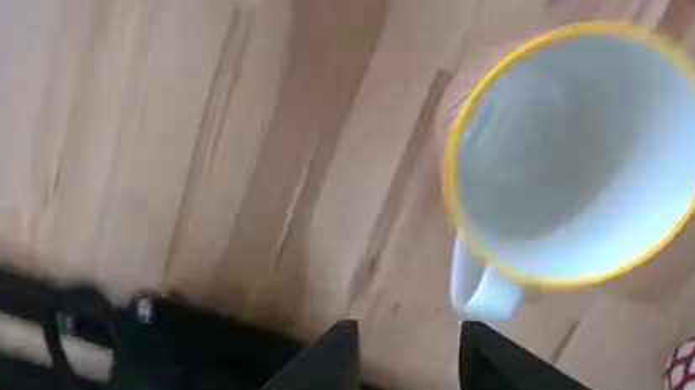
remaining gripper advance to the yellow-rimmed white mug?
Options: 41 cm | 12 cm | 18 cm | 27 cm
18 cm
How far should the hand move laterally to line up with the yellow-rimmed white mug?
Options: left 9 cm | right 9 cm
right 9 cm
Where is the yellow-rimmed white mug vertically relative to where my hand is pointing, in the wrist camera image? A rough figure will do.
up 2 cm
